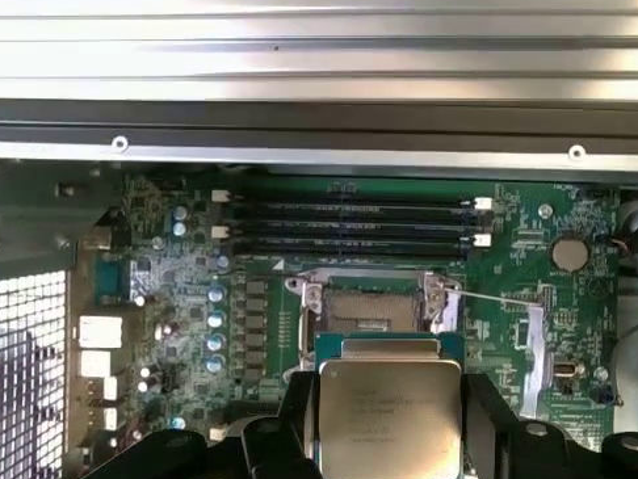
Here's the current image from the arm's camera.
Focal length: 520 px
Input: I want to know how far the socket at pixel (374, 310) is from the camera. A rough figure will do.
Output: 30 cm
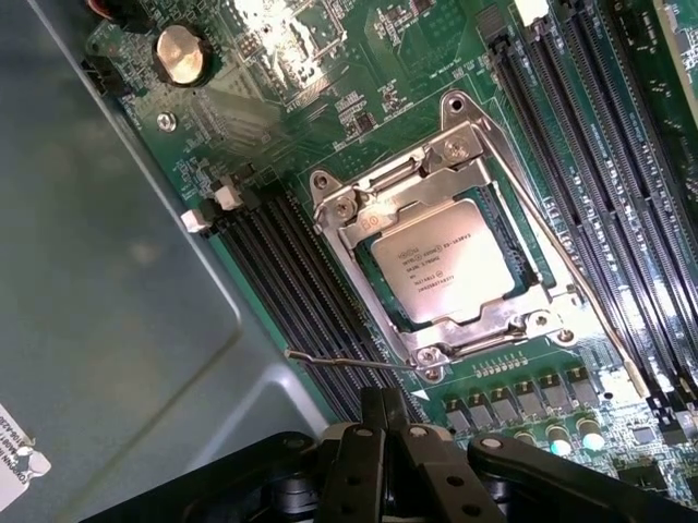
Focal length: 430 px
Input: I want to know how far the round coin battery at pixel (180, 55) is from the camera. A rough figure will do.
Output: 16 cm
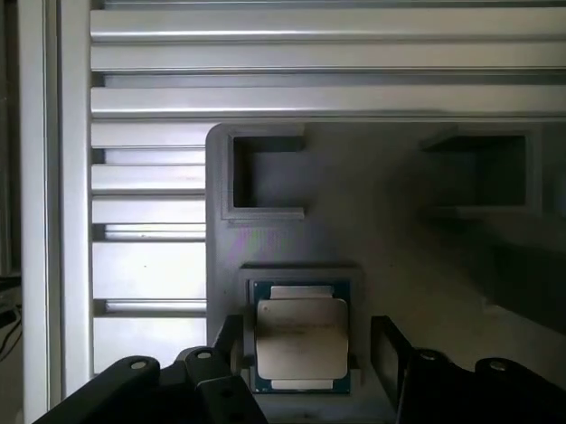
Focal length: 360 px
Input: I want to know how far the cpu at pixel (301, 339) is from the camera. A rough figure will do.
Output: 16 cm
